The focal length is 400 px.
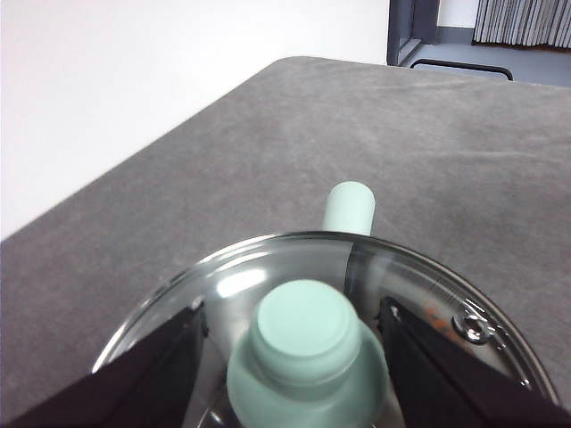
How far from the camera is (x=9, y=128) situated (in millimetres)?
417

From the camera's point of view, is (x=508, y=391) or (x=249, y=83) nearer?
(x=508, y=391)

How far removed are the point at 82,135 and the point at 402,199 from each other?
1.262 ft

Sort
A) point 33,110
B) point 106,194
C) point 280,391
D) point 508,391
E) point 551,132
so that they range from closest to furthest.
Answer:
point 508,391, point 280,391, point 33,110, point 106,194, point 551,132

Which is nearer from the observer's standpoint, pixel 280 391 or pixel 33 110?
pixel 280 391

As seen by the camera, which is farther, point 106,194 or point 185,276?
point 106,194

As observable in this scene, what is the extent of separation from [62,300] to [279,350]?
1.093 ft

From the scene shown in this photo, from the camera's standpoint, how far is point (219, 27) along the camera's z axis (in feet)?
2.114

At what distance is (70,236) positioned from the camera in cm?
43.5

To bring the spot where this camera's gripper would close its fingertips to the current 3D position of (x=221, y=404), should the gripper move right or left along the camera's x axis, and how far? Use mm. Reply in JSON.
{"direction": "left", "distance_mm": 25}

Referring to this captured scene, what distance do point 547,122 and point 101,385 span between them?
62.5 cm

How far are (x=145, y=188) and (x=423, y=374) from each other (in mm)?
461

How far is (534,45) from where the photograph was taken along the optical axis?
2867mm

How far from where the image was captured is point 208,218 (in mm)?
445

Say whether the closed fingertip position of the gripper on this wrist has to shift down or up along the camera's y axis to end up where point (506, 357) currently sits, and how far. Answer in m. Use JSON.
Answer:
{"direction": "down", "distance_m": 0.019}

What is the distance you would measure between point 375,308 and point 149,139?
0.505 m

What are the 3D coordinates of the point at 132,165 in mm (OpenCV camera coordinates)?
(-212, -65, 540)

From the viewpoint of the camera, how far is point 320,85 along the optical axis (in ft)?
2.298

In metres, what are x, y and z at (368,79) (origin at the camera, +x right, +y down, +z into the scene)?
(0.131, -0.233, 0.703)

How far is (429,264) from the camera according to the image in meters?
0.166

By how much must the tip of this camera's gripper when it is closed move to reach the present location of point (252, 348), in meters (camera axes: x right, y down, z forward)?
(-0.012, 0.008, -0.008)

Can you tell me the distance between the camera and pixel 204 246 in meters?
0.410

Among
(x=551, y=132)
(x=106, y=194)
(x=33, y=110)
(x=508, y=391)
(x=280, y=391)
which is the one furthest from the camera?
(x=551, y=132)

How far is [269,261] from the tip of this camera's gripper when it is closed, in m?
0.057

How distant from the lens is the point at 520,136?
0.526m

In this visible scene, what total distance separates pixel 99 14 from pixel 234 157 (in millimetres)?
223

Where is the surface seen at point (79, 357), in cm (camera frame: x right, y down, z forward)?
(-16.8, 11.3, 32.2)
